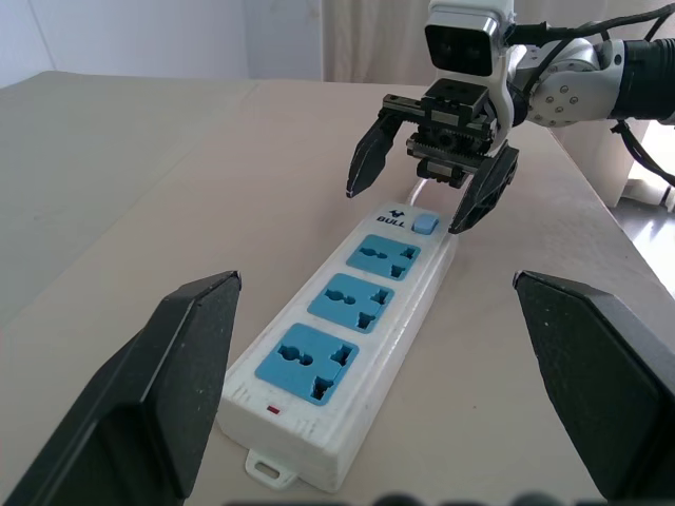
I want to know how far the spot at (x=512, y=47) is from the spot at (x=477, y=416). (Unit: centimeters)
21.6 cm

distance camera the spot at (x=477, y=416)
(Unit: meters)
0.198 m

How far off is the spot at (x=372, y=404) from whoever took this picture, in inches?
7.4 in

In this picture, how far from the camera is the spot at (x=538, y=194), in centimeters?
37.0 cm

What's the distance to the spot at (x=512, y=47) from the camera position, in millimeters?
252 mm

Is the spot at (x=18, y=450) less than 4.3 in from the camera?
nope

